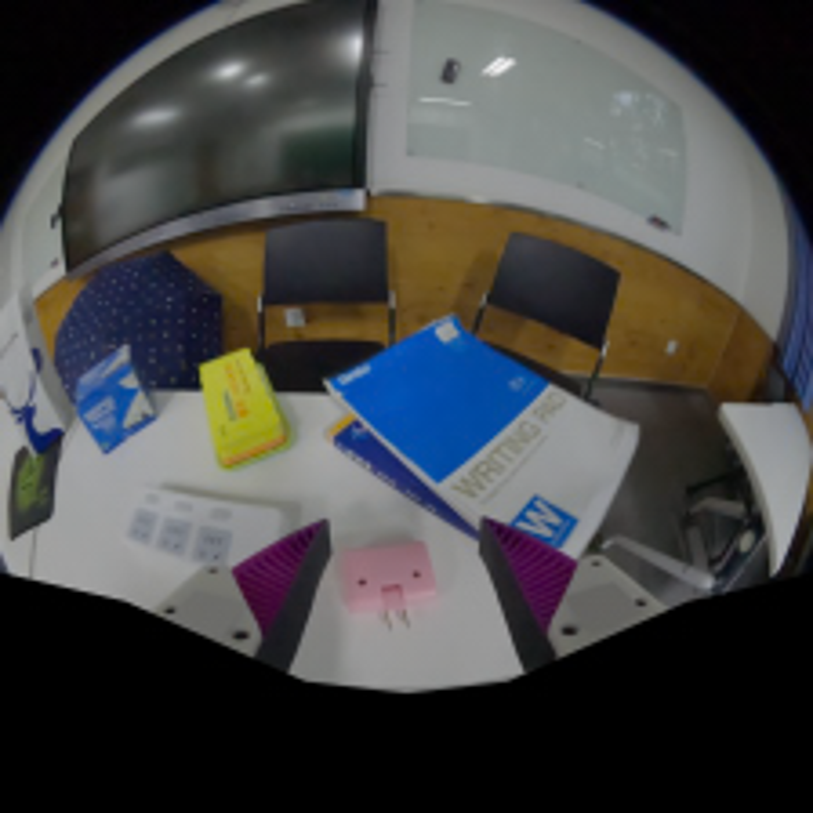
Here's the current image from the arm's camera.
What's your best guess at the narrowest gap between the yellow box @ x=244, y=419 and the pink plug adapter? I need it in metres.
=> 0.132
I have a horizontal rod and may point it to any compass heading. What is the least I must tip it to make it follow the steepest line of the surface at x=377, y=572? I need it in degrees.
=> 4
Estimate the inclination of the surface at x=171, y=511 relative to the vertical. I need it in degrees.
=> 88
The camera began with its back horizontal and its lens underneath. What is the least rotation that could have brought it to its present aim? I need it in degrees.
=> 48
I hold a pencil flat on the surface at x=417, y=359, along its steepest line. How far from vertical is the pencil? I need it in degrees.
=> 81
